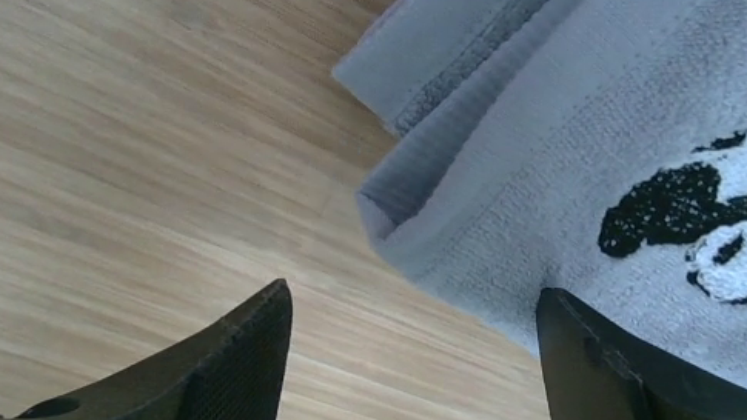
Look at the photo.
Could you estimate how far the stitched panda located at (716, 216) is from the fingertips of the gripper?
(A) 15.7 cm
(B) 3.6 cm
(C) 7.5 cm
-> C
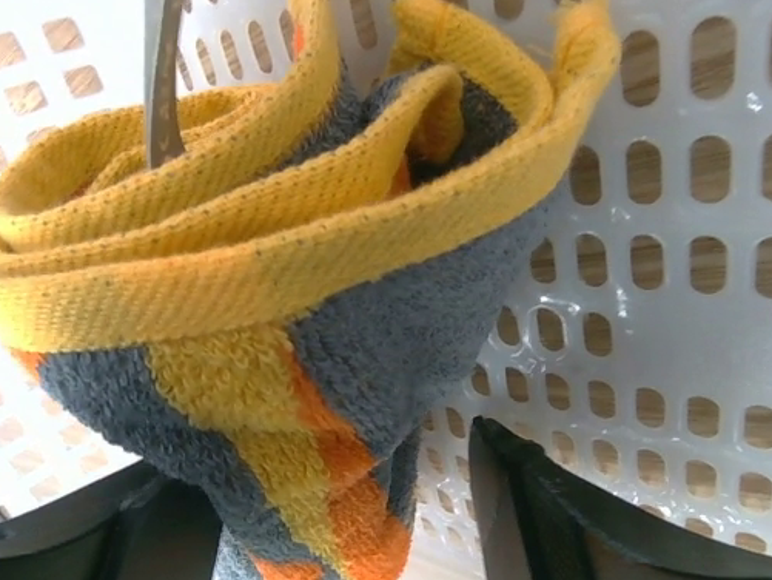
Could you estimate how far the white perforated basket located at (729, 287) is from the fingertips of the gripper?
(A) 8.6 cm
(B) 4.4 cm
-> A
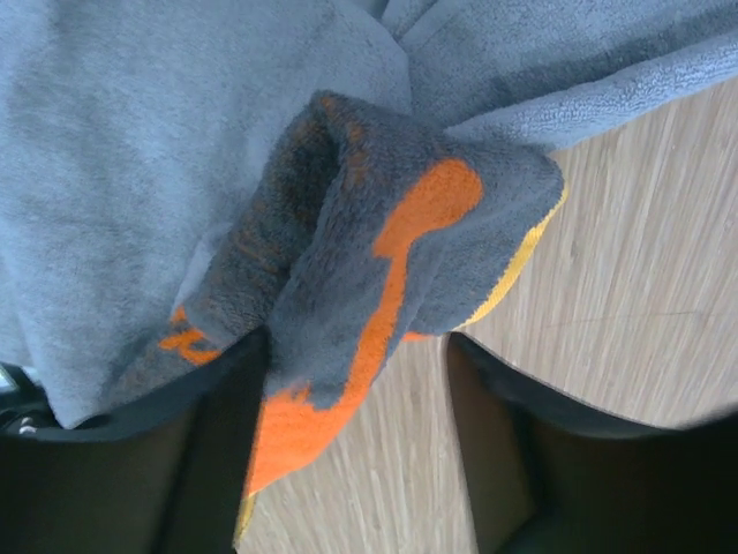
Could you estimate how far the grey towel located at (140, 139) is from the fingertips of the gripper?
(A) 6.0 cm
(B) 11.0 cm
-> B
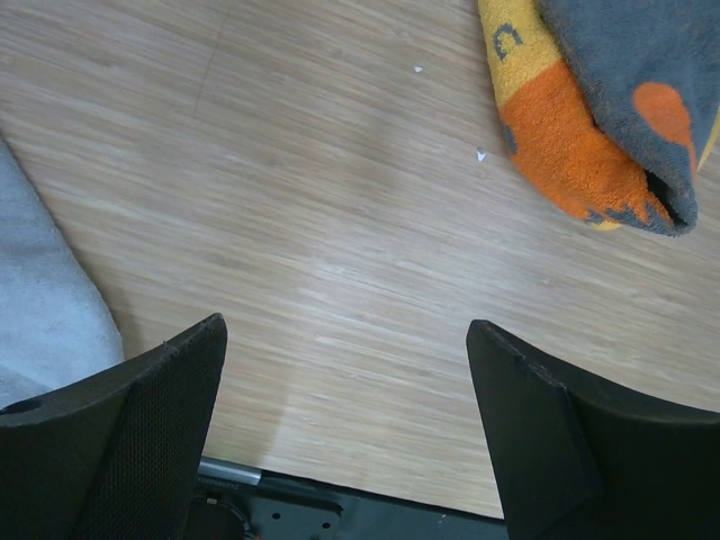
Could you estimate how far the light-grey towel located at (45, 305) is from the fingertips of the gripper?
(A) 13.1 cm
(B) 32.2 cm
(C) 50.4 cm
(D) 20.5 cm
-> D
